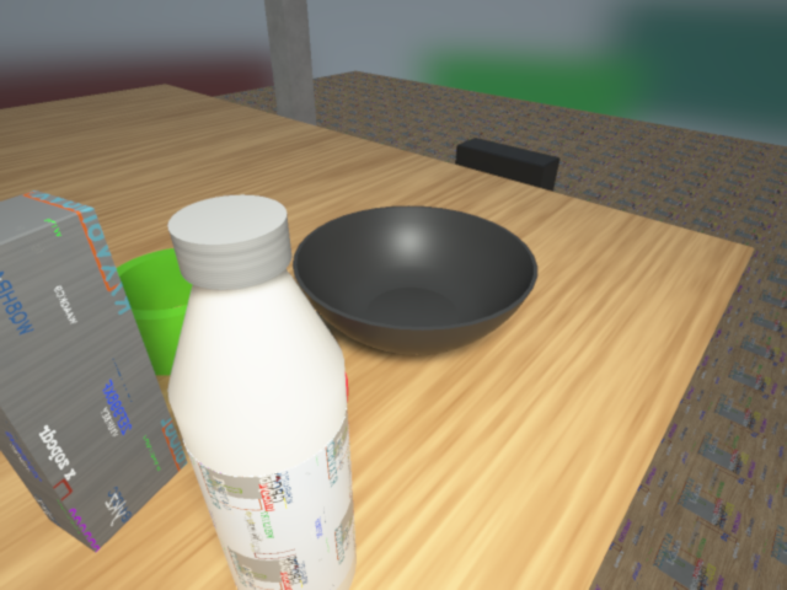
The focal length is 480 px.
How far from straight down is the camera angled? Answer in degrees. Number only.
56
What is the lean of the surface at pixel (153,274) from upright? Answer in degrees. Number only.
0
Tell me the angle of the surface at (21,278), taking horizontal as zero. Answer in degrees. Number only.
90
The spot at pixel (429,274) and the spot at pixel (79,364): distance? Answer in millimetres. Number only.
283
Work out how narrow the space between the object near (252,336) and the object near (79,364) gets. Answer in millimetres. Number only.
60
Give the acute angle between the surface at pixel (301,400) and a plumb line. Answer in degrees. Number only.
22
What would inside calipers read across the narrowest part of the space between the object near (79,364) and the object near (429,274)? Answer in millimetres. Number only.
103
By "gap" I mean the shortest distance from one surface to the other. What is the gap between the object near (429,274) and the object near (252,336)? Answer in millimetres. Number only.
86
